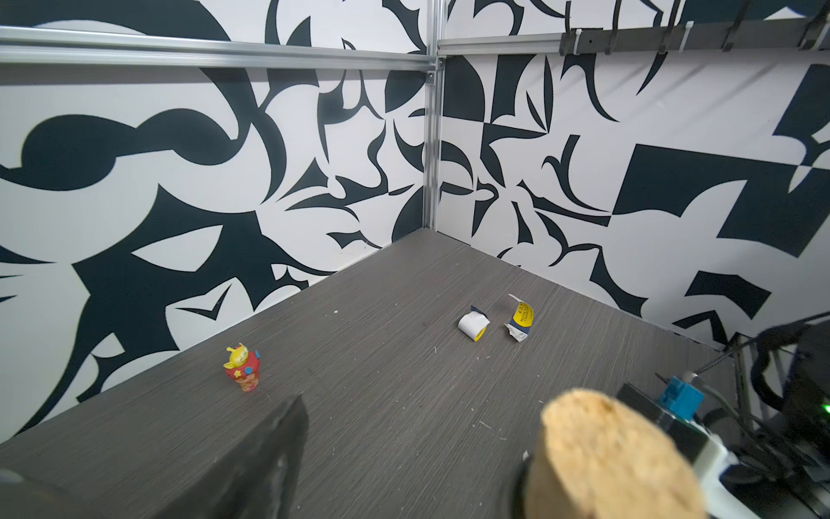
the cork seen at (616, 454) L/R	Right.
